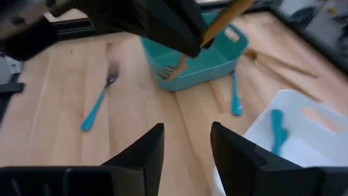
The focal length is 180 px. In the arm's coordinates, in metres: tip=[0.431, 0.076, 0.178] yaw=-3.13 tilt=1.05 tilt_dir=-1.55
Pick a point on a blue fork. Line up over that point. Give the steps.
Blue fork: pixel (100, 101)
Spot straight below the gripper: (183, 194)
Gap right in the image ≈ -0.162 m
Gap up in the image ≈ 0.169 m
Image right, in the arm's axes = (cos(yaw), sin(yaw)) = (cos(-3.13), sin(-3.13)) = (-1.000, -0.012)
Image up, in the arm's axes = (-sin(yaw), cos(yaw)) = (0.012, -1.000)
Move = gap right · image right + gap up · image up = -0.162 · (-1.000, -0.012) + 0.169 · (0.012, -1.000) = (0.164, -0.167) m
Goal = tip + move = (0.431, 0.076) + (0.164, -0.167) = (0.595, -0.091) m
Distance to move = √(0.164² + (-0.167)²) = 0.234 m
Lined up already (within 0.02 m)? 0.234 ≥ 0.02, so no
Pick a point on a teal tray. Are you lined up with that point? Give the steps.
Teal tray: pixel (218, 57)
Spot straight below the gripper: (183, 194)
Gap right in the image ≈ 0.096 m
Gap up in the image ≈ 0.301 m
Image right, in the arm's axes = (cos(yaw), sin(yaw)) = (cos(-3.13), sin(-3.13)) = (-1.000, -0.012)
Image up, in the arm's axes = (-sin(yaw), cos(yaw)) = (0.012, -1.000)
Move = gap right · image right + gap up · image up = 0.096 · (-1.000, -0.012) + 0.301 · (0.012, -1.000) = (-0.092, -0.302) m
Goal = tip + move = (0.431, 0.076) + (-0.092, -0.302) = (0.339, -0.226) m
Distance to move = √((-0.092)² + (-0.302)²) = 0.316 m
Lined up (within 0.02 m)? 0.316 ≥ 0.02, so no
